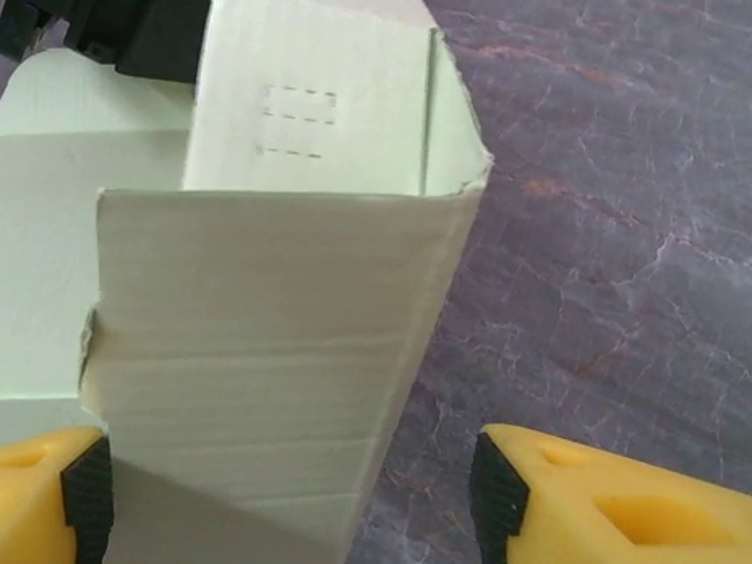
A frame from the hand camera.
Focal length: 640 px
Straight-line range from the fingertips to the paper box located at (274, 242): 1.5 in.
